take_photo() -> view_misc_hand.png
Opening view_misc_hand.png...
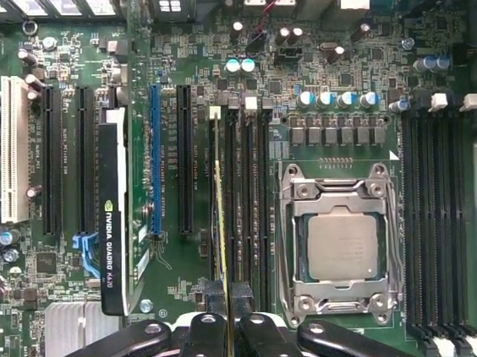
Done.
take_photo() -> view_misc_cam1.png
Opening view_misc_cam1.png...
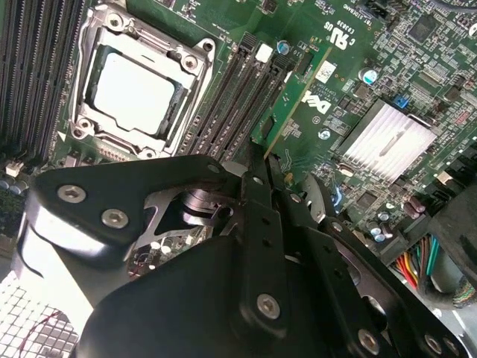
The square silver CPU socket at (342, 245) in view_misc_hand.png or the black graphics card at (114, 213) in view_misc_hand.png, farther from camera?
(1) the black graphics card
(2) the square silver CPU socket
2
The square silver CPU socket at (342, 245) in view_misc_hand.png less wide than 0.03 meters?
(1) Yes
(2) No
2
